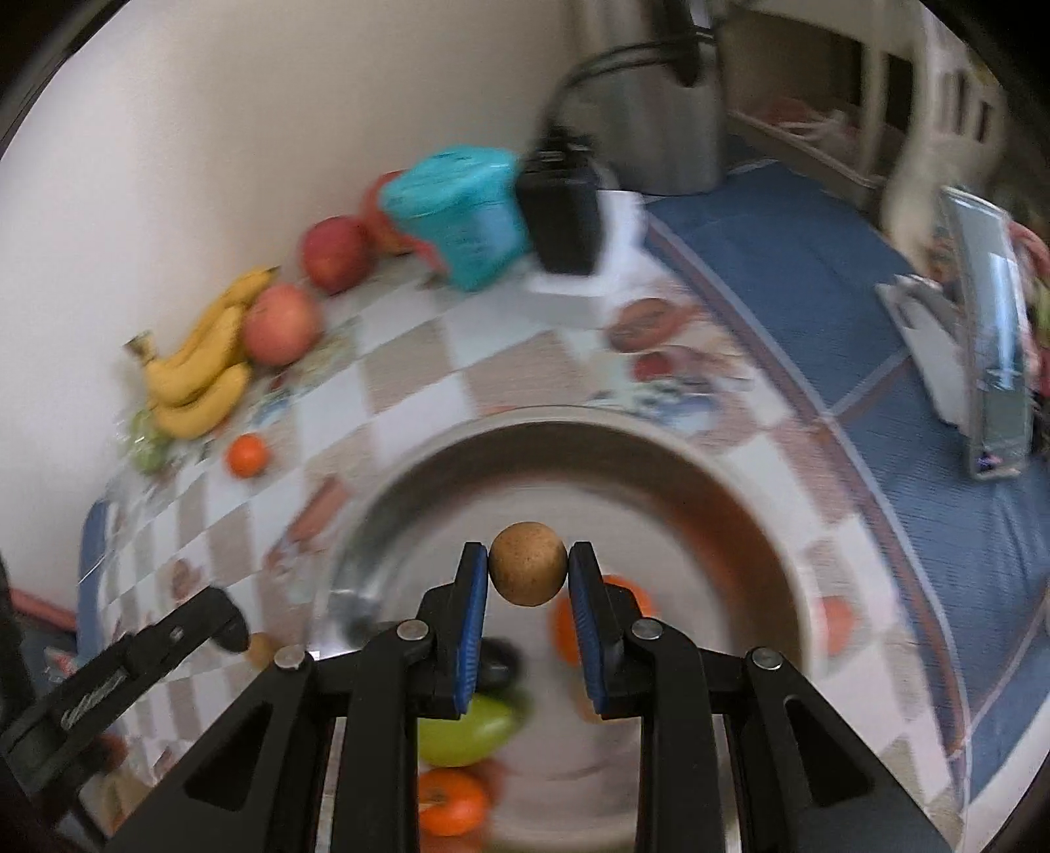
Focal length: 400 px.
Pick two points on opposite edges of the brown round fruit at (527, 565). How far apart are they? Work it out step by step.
Physical size ≈ 2.7 cm
Edge pixels: (527, 521), (527, 605)
Size in pixels = 605 - 521 = 84 px
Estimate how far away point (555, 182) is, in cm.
16.1
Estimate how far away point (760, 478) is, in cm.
17.1
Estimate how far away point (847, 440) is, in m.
0.161
